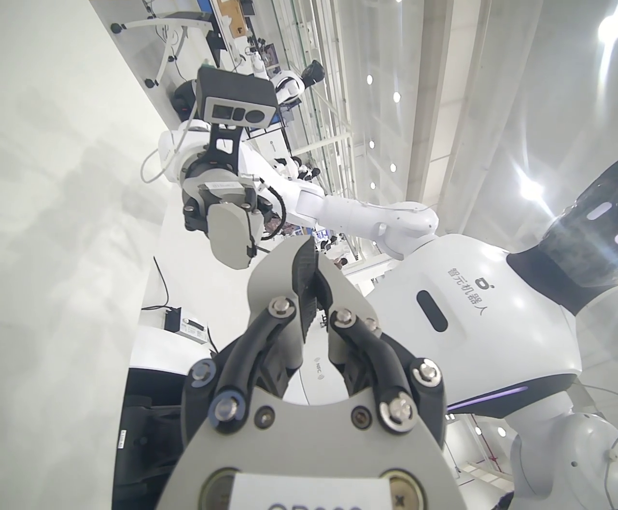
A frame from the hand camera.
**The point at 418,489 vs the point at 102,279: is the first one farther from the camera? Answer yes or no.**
no

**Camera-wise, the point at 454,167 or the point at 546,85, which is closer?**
the point at 546,85

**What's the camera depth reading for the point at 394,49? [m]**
about 3.7 meters

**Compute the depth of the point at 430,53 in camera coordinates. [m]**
about 3.2 meters

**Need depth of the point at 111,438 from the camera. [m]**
about 0.2 meters

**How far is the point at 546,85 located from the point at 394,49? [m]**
about 2.5 meters

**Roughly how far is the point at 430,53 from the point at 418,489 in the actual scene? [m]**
about 4.7 meters

